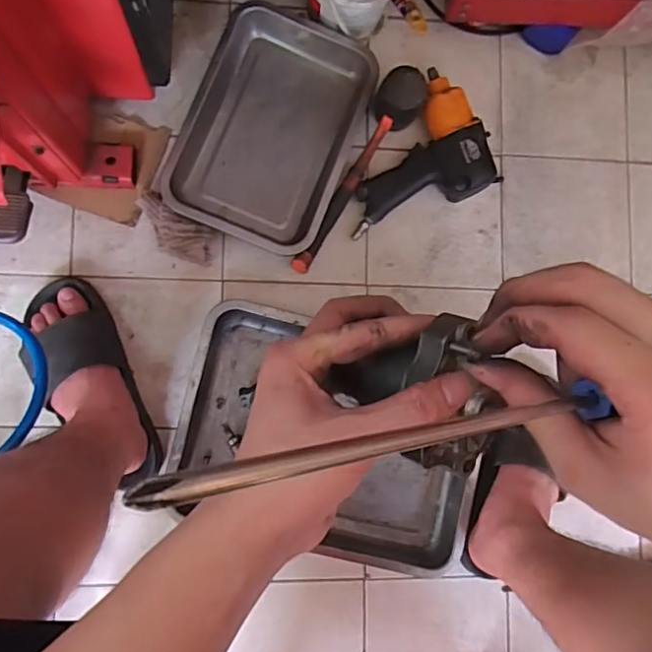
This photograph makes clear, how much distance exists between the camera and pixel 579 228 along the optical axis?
0.842m

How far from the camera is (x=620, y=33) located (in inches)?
30.63

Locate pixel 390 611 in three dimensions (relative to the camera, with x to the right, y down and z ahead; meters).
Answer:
(0.089, 0.392, 0.764)

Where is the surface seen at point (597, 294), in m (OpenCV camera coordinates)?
(0.103, -0.012, 0.213)

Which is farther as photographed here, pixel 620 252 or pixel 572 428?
pixel 620 252

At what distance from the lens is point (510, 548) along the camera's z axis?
65.3 centimetres

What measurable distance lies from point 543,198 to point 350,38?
36.4cm

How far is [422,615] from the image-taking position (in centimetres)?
77.0

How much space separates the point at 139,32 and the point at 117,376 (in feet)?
1.278

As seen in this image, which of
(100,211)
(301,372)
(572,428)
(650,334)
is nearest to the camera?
(650,334)

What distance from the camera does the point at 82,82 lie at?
26.28 inches

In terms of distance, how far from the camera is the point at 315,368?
27.1 centimetres

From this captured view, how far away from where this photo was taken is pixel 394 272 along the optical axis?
807 millimetres

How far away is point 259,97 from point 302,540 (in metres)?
0.693

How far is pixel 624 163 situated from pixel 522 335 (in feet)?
2.591

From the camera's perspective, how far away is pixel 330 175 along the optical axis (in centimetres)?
76.2

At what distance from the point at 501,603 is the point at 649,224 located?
1.987 feet

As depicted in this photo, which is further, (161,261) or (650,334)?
(161,261)

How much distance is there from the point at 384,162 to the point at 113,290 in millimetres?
418

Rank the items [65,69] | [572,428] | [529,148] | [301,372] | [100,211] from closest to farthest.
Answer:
[572,428] → [301,372] → [65,69] → [100,211] → [529,148]

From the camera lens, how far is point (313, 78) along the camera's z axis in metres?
0.809

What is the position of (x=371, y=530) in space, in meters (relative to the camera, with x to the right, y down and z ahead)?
(0.063, 0.281, 0.766)

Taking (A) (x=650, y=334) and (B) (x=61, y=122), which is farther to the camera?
(B) (x=61, y=122)
